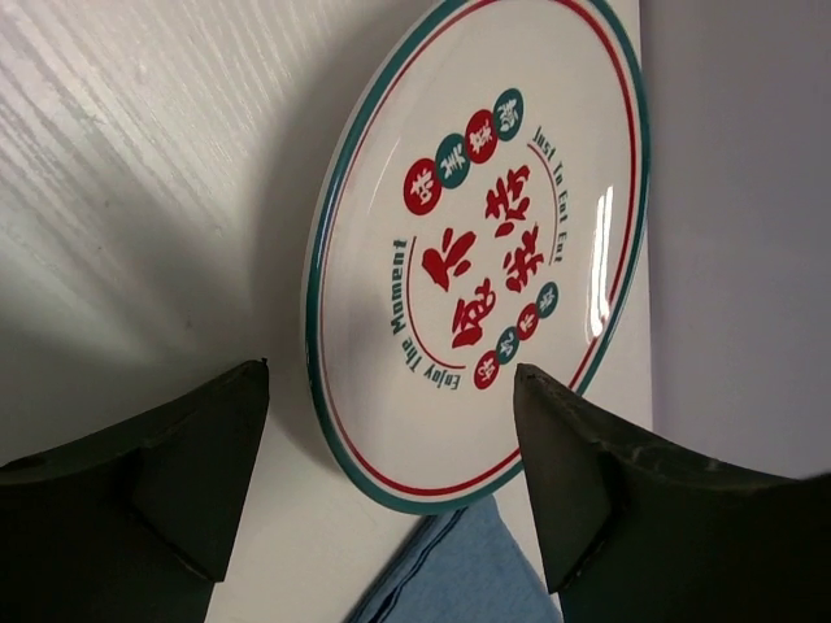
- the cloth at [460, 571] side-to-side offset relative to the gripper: Right: 0.035 meters.
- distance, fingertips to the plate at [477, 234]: 0.075 meters.
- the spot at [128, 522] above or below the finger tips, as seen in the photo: Below.
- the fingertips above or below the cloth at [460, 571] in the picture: Above.
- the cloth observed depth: 0.271 meters.
